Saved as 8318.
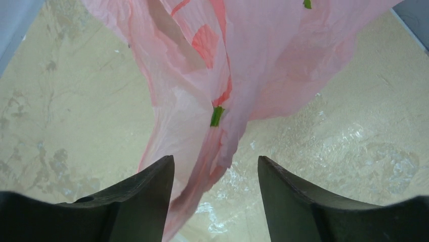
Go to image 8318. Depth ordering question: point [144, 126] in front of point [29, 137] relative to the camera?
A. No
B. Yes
B
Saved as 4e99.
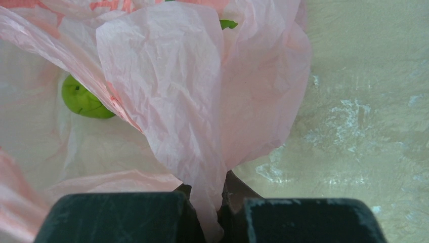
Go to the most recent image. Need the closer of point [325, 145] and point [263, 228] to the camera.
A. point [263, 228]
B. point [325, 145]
A
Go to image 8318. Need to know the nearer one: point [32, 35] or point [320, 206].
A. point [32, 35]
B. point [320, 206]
B
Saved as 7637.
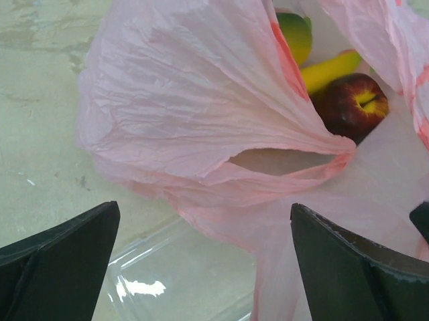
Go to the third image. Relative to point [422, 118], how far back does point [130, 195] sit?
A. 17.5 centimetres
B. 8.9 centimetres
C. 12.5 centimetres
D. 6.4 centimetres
A
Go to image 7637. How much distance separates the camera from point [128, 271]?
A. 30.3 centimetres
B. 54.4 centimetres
A
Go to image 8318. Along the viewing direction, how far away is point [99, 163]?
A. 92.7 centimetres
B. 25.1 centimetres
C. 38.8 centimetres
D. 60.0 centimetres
C
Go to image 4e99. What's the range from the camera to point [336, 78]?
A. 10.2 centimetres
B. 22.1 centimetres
B
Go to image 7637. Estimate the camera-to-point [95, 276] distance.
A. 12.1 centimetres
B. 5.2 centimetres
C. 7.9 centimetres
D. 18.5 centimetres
A
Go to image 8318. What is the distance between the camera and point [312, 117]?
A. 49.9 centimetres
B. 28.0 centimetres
B
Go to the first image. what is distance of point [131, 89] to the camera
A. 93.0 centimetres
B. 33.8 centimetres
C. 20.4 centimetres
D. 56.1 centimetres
B
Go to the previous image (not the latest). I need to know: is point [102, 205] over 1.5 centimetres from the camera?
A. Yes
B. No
A
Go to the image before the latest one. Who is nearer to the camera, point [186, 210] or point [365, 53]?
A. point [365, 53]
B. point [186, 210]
B
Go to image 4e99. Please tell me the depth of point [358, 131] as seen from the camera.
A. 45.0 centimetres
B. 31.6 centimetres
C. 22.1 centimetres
C
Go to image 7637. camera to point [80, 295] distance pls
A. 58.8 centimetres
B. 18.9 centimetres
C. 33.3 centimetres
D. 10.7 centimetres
D
